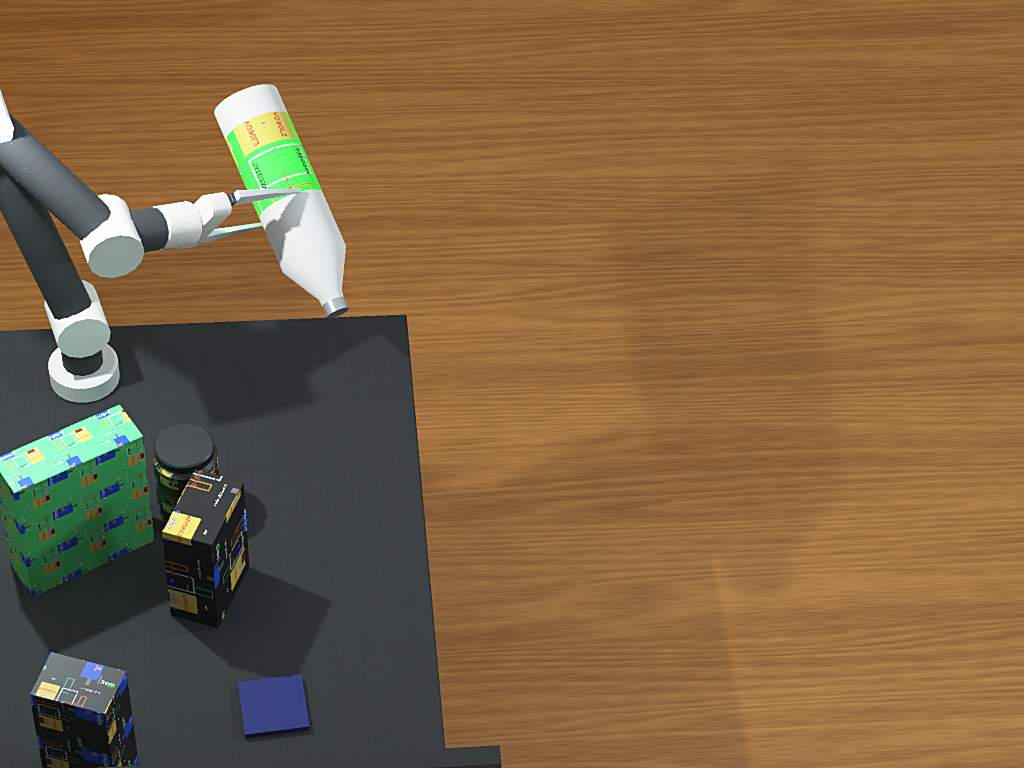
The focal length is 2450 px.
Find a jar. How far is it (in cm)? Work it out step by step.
Position in the image: (180, 462)
Endpoints: (154, 474), (218, 468)
Size in the image = √((218 - 154)² + (474 - 468)²) = 64 px
Actual size ≈ 7.8 cm
Depth = focal length × actual size / size in the image = 2450 × 7.8 / 64 = 298.6 cm
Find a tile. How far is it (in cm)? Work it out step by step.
Position in the image: (273, 706)
Endpoints: (241, 710), (305, 702)
Size in the image = √((305 - 241)² + (710 - 702)²) = 64 px
Actual size ≈ 7.6 cm
Depth = focal length × actual size / size in the image = 2450 × 7.6 / 64 = 290.9 cm
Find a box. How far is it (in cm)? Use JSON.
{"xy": [75, 500], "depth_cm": 293.6}
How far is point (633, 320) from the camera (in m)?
4.238
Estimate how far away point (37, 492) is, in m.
2.886
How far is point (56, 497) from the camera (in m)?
2.912
